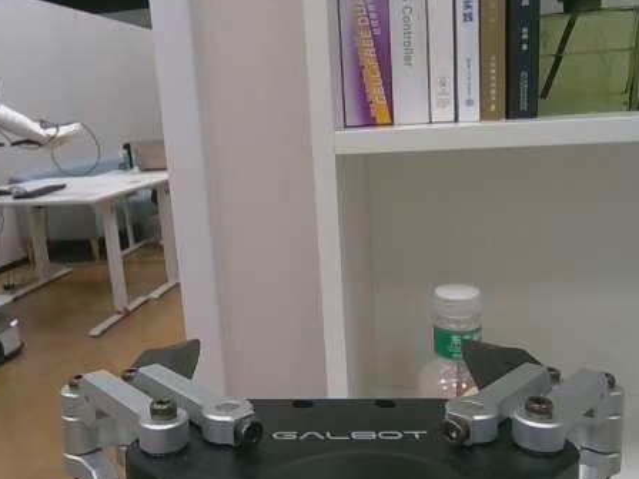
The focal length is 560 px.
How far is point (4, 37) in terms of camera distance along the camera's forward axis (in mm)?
4108

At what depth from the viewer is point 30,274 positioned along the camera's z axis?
154.86 inches

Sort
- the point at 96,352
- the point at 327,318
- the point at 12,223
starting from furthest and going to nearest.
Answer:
1. the point at 12,223
2. the point at 96,352
3. the point at 327,318

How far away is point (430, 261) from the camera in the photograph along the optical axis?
69.3 centimetres

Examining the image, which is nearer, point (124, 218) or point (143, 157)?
point (143, 157)

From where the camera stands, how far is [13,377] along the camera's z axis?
2467 millimetres

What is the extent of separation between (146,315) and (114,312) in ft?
0.68

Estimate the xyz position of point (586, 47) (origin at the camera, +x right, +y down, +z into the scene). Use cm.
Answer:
(23.6, -17.0, 49.3)

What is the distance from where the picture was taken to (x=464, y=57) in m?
0.46

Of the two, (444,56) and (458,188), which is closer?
(444,56)

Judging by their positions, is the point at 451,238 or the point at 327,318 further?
the point at 451,238

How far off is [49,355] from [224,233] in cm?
234.2

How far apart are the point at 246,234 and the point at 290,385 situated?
0.721 ft

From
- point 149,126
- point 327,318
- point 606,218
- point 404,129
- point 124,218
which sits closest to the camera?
point 404,129

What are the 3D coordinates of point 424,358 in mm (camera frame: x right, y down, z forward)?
(133, 151, 722)

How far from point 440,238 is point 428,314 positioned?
97 millimetres

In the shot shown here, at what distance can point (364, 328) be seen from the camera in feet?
2.04

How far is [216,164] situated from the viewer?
724mm

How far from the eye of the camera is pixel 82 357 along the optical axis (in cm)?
265.0

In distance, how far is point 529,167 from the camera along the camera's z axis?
647mm

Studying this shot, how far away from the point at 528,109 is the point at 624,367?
39.4 cm

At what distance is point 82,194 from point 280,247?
8.678 ft

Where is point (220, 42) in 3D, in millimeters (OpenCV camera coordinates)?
(-123, -245, 682)
